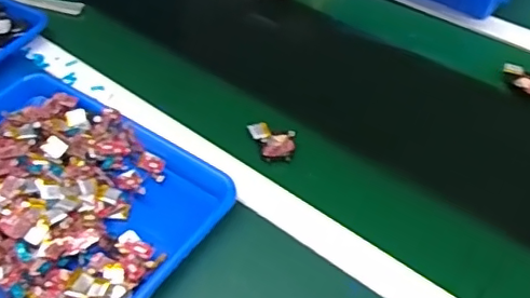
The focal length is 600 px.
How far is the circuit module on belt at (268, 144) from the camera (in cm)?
69.6
